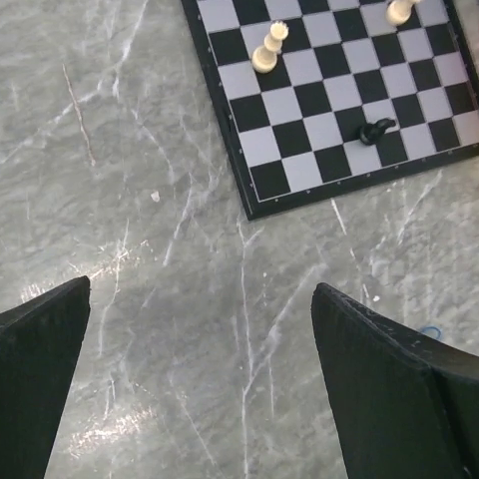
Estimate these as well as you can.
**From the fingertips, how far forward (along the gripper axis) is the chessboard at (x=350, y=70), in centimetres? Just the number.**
32.8

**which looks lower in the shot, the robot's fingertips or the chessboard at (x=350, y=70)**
the robot's fingertips

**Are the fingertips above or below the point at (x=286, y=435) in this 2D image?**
above

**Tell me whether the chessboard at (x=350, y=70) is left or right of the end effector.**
right

